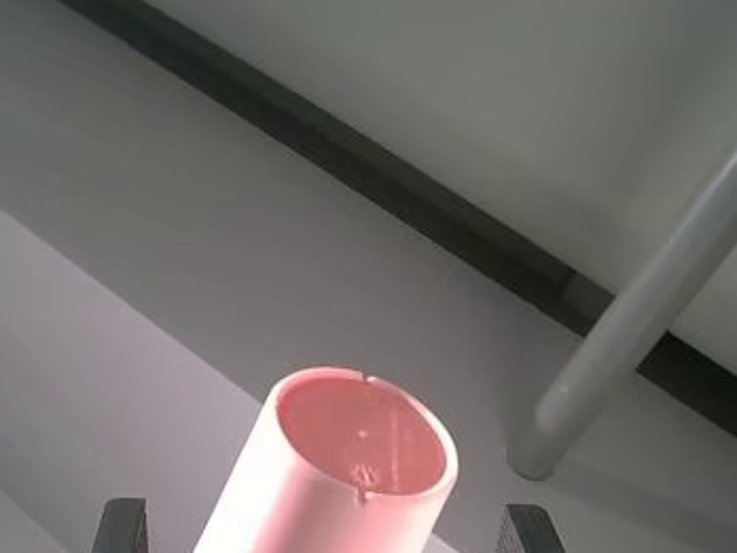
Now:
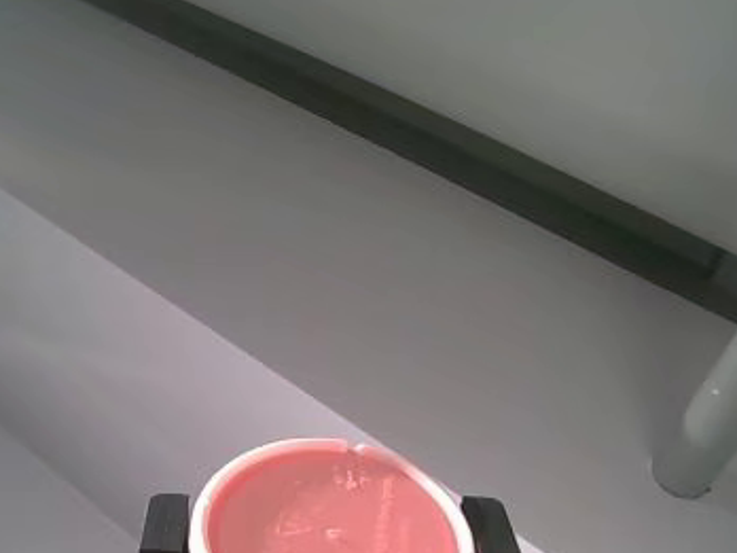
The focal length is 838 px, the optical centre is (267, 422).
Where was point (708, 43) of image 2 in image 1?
[578, 89]
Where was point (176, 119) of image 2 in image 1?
[85, 89]
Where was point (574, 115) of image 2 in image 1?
[460, 135]
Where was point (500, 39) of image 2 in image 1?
[401, 57]
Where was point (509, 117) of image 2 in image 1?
[402, 129]
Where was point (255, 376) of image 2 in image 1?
[158, 345]
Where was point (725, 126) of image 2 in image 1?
[585, 162]
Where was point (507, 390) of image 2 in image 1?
[386, 376]
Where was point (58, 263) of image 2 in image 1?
out of view
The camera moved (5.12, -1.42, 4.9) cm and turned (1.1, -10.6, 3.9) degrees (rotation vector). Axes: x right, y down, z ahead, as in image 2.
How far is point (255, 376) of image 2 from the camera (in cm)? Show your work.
In image 1: (158, 345)
Lens distortion: small
Without the rotation = (158, 345) rotated by (-1.1, 10.6, -3.9) degrees = (309, 364)
Disparity in x = 309 − 255 = 54 px
Pixels from centre = 309 − 267 = 42 px
Depth = (focal length × move right − pixels from centre × move ahead) / disparity = (838 × 5.12 − 42 × 4.9) / 54 = (4290.56 − 205.8) / 54 = 4084.76 / 54 = 75.6 cm
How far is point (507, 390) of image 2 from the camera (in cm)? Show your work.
In image 1: (386, 376)
Lens distortion: small
Without the rotation = (386, 376) rotated by (-1.1, 10.6, -3.9) degrees = (547, 377)
Disparity in x = 547 − 507 = 40 px
Pixels from centre = 547 − 267 = 280 px
Depth = (focal length × move right − pixels from centre × move ahead) / disparity = (838 × 5.12 − 280 × 4.9) / 40 = (4290.56 − 1372) / 40 = 2918.56 / 40 = 73.0 cm
